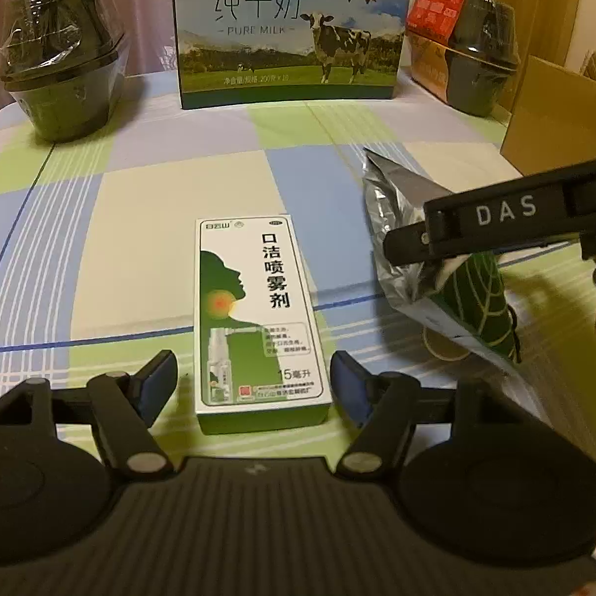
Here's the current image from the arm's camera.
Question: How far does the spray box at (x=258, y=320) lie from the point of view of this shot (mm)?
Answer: 161 millimetres

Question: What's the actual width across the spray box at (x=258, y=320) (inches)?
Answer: 2.1 inches

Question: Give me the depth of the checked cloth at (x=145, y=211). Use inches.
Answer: 9.9 inches

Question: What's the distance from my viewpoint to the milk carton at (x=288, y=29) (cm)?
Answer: 31.9 centimetres

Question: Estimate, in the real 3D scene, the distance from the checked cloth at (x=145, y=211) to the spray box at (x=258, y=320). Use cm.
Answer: 13.7 centimetres

